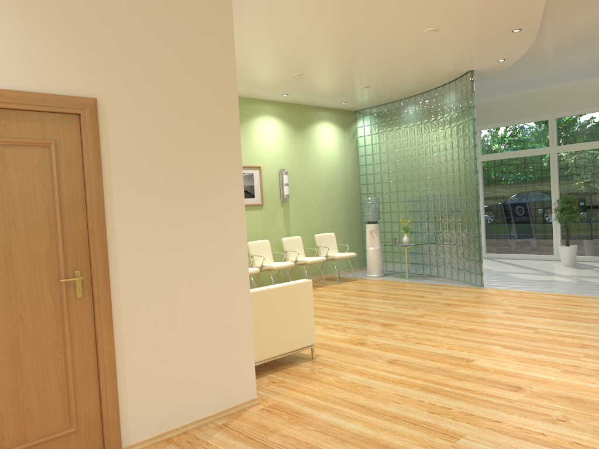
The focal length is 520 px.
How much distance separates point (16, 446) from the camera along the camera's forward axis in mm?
2715

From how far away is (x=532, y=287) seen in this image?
7.82 m

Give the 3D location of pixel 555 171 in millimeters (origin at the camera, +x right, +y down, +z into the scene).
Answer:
(5221, -1092, 10584)

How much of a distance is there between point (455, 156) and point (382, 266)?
8.29ft

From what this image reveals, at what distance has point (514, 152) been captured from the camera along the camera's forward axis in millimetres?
11160

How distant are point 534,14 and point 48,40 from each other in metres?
4.97

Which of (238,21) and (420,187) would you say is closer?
(238,21)

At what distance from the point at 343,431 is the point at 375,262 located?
6.72 meters

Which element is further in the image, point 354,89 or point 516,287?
point 354,89

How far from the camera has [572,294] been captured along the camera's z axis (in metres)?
7.08

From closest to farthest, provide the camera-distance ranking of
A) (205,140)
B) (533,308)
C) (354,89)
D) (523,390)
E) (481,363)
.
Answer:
(205,140) → (523,390) → (481,363) → (533,308) → (354,89)

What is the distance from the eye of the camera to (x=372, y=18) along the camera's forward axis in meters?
5.45

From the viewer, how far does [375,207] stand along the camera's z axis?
982cm

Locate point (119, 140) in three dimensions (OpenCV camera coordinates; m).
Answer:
(-1.08, -0.50, 3.12)

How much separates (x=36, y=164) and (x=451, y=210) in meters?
7.29

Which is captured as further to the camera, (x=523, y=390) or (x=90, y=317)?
(x=523, y=390)

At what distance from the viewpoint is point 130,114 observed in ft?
10.4

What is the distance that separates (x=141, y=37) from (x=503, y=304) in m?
5.52

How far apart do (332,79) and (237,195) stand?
487 centimetres

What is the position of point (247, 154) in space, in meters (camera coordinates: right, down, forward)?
(-0.89, -1.21, 8.93)

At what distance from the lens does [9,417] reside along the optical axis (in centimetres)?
270

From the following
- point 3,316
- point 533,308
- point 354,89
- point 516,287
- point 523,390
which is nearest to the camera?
point 3,316

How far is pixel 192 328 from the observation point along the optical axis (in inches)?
135
